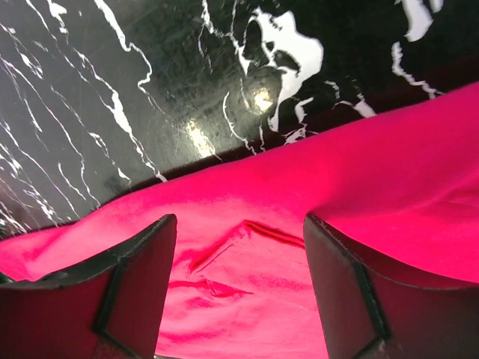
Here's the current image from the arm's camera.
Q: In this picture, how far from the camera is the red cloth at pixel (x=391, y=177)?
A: ~12.6 centimeters
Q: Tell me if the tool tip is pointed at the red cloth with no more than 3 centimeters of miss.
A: no
